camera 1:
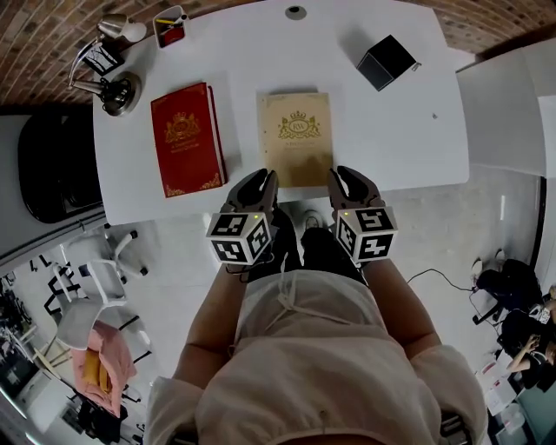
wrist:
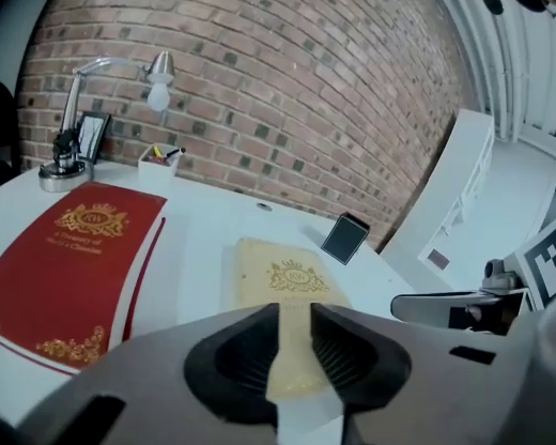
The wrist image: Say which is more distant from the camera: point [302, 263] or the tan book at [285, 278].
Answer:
point [302, 263]
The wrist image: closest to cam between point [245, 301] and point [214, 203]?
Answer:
point [245, 301]
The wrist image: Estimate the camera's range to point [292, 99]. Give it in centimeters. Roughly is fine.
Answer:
about 46 cm
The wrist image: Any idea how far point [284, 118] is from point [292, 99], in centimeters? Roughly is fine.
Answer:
about 7 cm
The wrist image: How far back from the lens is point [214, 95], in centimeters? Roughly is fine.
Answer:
about 40 cm
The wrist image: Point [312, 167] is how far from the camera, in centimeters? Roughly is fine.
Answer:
about 62 cm
